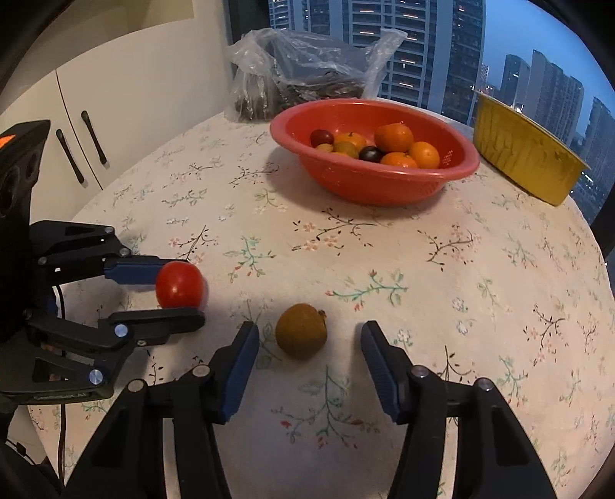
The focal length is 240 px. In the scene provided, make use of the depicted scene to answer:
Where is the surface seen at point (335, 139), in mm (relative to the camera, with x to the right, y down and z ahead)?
(29, -136, 225)

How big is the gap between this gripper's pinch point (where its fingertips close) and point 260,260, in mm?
63

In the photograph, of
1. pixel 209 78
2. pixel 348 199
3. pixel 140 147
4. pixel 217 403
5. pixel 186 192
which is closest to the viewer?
pixel 217 403

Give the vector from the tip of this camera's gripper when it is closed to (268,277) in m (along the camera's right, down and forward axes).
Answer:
(-0.027, -0.030, 0.024)

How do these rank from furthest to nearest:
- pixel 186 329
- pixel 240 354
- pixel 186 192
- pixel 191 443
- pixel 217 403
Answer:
pixel 186 192 → pixel 186 329 → pixel 240 354 → pixel 217 403 → pixel 191 443

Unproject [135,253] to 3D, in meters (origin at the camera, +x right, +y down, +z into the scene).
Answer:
(-0.156, -0.013, 0.171)

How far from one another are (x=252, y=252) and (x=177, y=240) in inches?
2.92

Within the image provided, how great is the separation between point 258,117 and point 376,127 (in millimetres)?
208

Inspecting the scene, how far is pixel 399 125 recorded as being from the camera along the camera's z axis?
18.5 centimetres

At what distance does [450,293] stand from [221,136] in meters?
0.376

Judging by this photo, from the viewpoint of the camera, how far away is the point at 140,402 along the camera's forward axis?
5.5 cm

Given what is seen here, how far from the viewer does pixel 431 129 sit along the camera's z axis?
207mm

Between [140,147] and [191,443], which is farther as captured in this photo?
[140,147]

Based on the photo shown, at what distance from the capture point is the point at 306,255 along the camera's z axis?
0.535ft

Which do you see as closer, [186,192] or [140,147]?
[186,192]

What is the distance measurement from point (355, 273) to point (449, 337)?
7.4 cm

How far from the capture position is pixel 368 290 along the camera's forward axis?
0.470 ft

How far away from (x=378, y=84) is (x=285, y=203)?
31.8 cm

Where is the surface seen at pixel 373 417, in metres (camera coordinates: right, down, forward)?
(0.033, 0.076, 0.098)

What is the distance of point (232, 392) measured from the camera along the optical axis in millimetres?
76

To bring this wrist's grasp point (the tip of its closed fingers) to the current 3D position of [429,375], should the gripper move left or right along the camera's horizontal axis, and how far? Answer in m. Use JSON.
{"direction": "right", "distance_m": 0.044}

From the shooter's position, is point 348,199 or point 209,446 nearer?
point 209,446

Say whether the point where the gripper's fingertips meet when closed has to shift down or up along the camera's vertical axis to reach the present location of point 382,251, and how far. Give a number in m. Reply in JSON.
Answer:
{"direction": "up", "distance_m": 0.048}

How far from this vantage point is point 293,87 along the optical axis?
0.935ft

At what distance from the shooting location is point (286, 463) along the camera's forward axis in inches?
3.37

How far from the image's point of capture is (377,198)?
0.170 m

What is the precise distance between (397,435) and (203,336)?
0.402 feet
